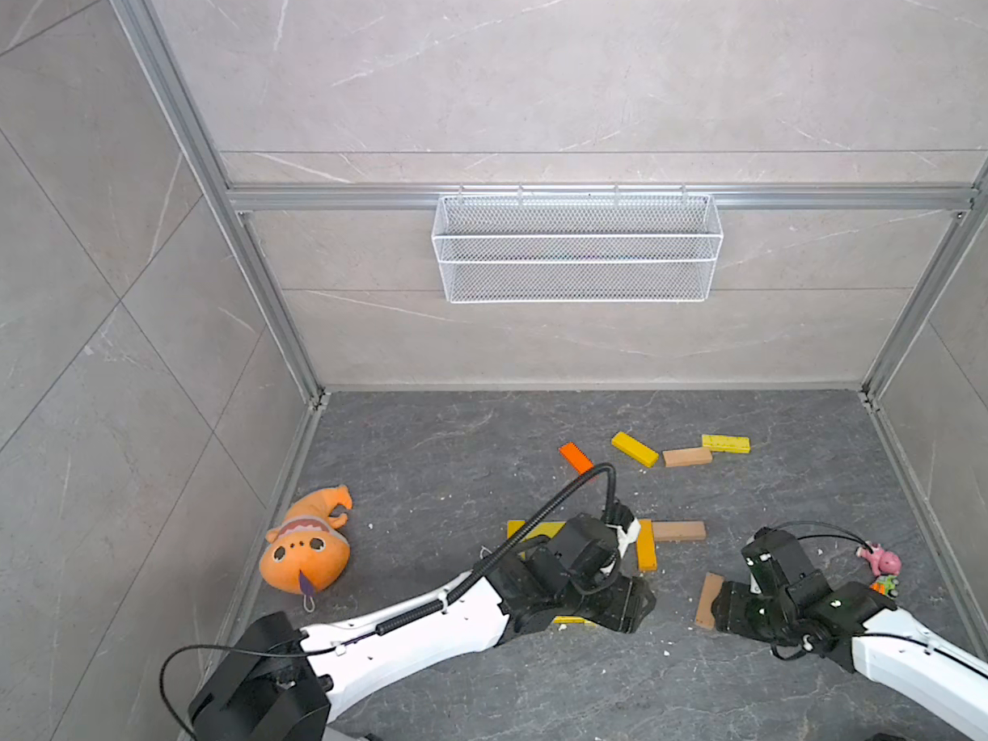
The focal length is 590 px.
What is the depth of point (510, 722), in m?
0.82
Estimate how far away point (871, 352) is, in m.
1.22
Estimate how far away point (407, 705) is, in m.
0.84
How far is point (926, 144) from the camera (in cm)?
89.2
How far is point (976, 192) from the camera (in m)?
0.93
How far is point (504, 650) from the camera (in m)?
0.88
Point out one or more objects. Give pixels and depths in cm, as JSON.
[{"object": "yellow block", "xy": [635, 450], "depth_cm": 112.0}, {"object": "yellow-green block", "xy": [714, 442], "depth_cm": 112.8}, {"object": "white wire mesh basket", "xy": [638, 259], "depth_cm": 95.2}, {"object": "tan block", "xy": [677, 457], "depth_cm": 111.3}]
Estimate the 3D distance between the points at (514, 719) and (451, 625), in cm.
38.0
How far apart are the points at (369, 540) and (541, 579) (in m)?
0.49
